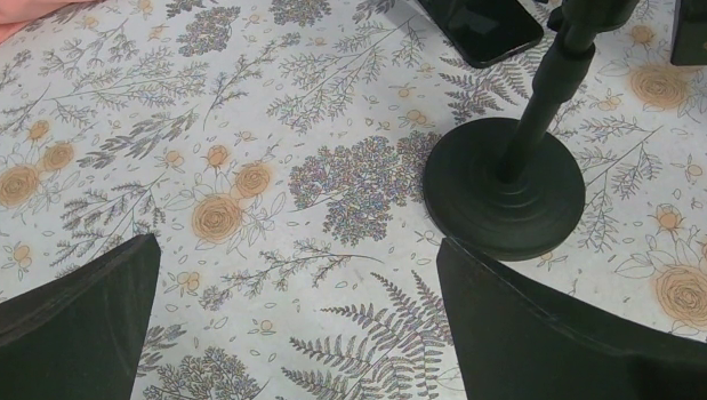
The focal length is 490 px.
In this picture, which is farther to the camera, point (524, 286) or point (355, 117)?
point (355, 117)

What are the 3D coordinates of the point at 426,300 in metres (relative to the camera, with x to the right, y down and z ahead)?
(0.048, 0.067, 0.342)

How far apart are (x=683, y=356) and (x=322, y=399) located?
27.8 cm

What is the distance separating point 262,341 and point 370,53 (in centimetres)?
26.3

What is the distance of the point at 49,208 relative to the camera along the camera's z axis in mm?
378

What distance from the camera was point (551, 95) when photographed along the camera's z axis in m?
0.255

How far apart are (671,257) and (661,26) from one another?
0.703 ft

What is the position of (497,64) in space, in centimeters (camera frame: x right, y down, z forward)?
(12.2, -11.6, 42.8)

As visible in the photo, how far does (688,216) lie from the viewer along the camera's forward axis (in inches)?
14.32

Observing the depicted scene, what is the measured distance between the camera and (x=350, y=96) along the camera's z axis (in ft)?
1.373

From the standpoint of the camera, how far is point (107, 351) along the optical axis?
0.349 ft

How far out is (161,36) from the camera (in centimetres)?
45.8

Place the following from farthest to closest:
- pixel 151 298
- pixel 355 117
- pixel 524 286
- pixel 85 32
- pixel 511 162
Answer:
pixel 85 32
pixel 355 117
pixel 511 162
pixel 151 298
pixel 524 286

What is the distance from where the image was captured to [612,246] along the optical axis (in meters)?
0.355

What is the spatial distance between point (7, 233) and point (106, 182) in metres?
0.088

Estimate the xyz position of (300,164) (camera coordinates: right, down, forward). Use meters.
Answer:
(-0.043, -0.029, 0.390)

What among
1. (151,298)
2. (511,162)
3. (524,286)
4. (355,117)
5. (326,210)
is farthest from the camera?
(355,117)

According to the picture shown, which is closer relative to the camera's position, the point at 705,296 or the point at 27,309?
the point at 27,309

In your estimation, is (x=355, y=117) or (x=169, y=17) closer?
(x=355, y=117)

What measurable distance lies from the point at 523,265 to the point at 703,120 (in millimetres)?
190

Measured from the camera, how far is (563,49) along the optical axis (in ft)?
0.761

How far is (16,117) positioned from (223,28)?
8.23 inches

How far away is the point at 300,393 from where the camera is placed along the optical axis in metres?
0.316
